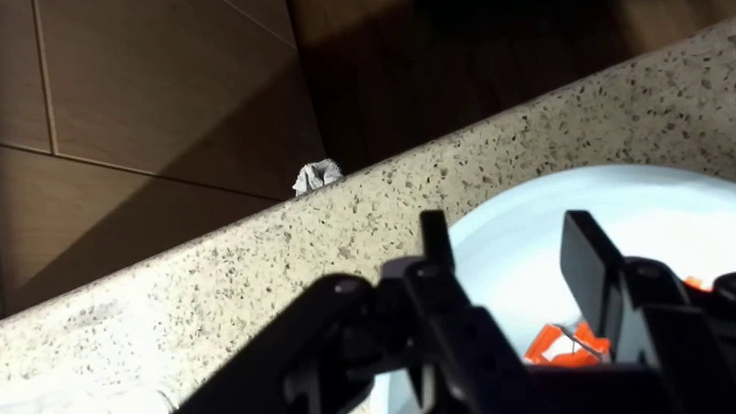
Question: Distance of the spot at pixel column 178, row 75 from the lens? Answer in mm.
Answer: 859 mm

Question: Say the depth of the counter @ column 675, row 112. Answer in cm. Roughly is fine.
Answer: 25 cm

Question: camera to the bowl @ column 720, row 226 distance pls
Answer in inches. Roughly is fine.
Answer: 8 in

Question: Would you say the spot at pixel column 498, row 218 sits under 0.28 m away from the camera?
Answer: yes

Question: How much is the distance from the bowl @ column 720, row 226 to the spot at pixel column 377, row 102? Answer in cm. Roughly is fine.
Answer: 111 cm

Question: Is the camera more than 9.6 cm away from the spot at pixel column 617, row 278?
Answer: yes

